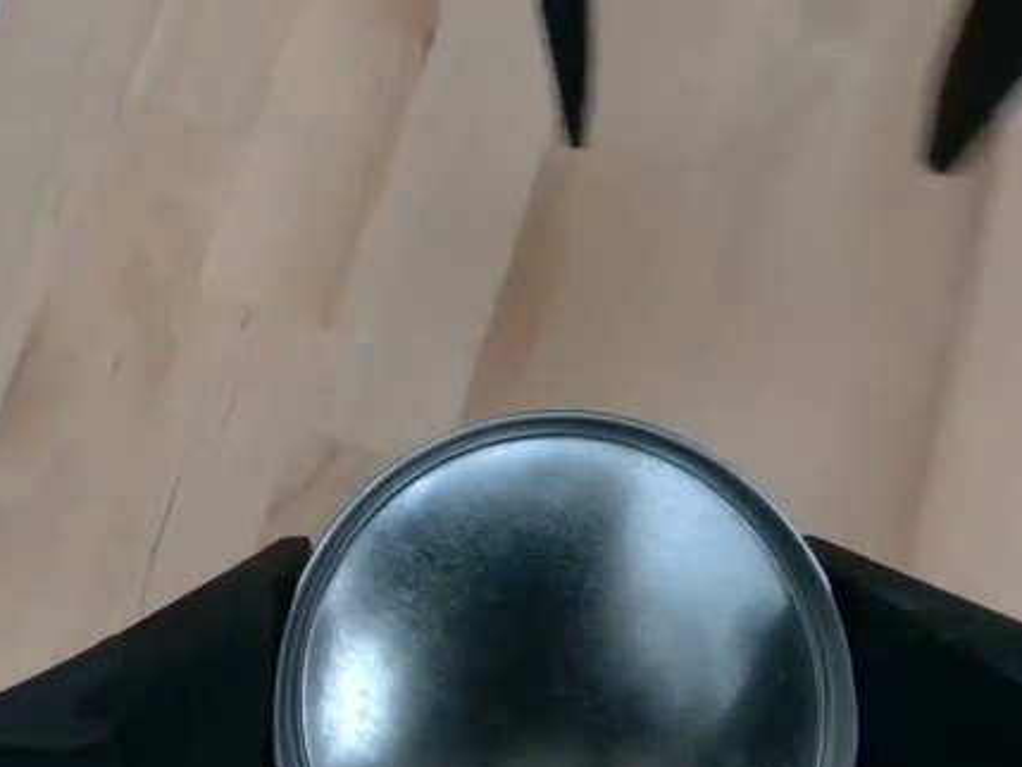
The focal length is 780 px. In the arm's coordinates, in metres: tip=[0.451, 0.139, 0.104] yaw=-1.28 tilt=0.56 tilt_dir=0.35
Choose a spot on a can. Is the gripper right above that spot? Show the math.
Can: at (565, 675)
Where the gripper would land: (560, 567)
Offset right in the picture ~ 0.000 m
Offset up in the picture ~ -0.014 m
Picture right, in the arm's axes = (cos(yaw), sin(yaw)) = (cos(-1.28), sin(-1.28)) = (0.287, -0.958)
Picture up, in the arm's axes = (-sin(yaw), cos(yaw)) = (0.958, 0.287)
Move = offset right * picture right + offset up * picture up = 0.000 * (0.287, -0.958) + (-0.014) * (0.958, 0.287) = (-0.013, -0.004) m
Goal = tip + move = (0.451, 0.139) + (-0.013, -0.004) = (0.438, 0.135) m
Length of the move = sqrt((-0.013)**2 + (-0.004)**2) = 0.014 m
Lined up (within 0.02 m)? 0.014 < 0.02, so yes
